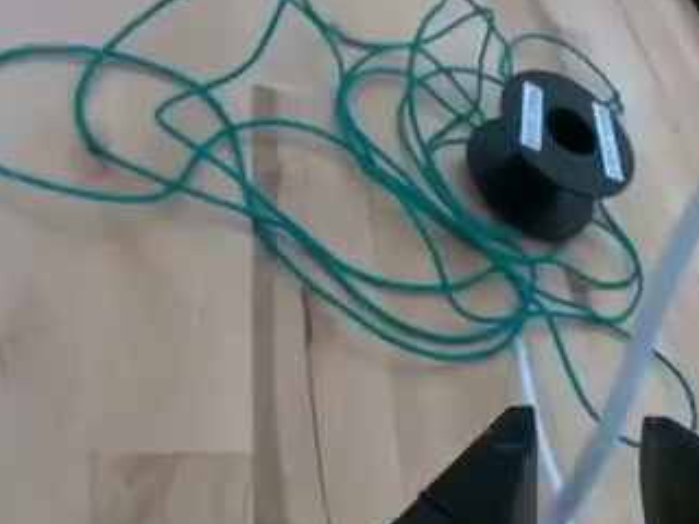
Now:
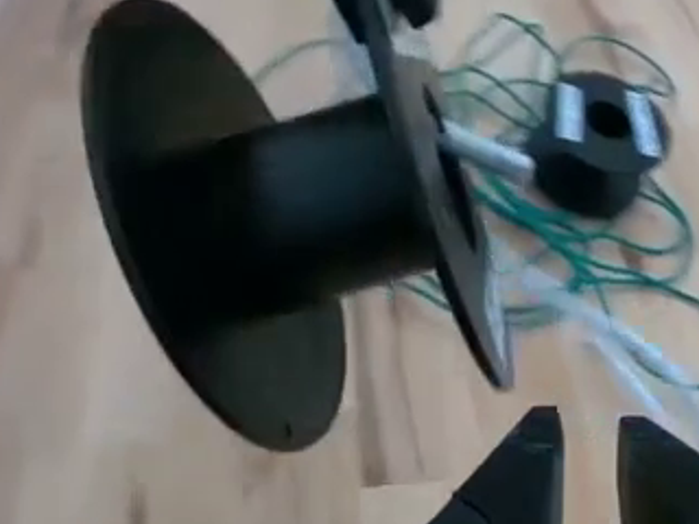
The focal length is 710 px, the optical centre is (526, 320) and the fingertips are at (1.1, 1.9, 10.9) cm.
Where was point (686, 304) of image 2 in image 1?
[635, 348]
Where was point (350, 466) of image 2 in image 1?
out of view
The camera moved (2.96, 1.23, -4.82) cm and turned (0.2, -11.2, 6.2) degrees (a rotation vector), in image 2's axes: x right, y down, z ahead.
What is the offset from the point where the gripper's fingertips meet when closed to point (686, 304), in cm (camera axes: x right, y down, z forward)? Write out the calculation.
Same point in image 1: (635, 348)
Lens distortion: small
Without the rotation = (635, 348) rotated by (-0.2, 11.2, -6.2) degrees = (786, 332)
Shift in x = 786 - 686 = 100 px
Pixels from centre = 786 - 526 = 260 px
Depth = (focal length * move right - pixels from centre * move ahead) / shift = (710 * 2.96 - 260 * (-4.82)) / 100 = (2101.6 - (-1253.2)) / 100 = 3354.8 / 100 = 33.5 cm
Right of the camera = (x - centre x) * depth / focal length = (686 - 526) * 33.5 / 710 = 7.5 cm
Down from the camera = (y - centre y) * depth / focal length = (304 - 320) * 33.5 / 710 = -0.8 cm
Offset = (right, down, depth) - fingertips = (7.5, -0.8, 33.5) - (1.1, 1.9, 10.9) = (6.4, -2.7, 22.6) cm
Between the fingers? no
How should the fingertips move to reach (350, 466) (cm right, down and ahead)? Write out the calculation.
Same point in image 1: out of view, so can't triangulate
Depth: about 24.7 cm
Right of the camera = (x - centre x) * depth / focal length = (350 - 526) * 24.7 / 710 = -6.1 cm
Down from the camera = (y - centre y) * depth / focal length = (466 - 320) * 24.7 / 710 = 5.1 cm
Offset = (right, down, depth) - fingertips = (-6.1, 5.1, 24.7) - (1.1, 1.9, 10.9) = (-7.2, 3.2, 13.8) cm
Between the fingers? no
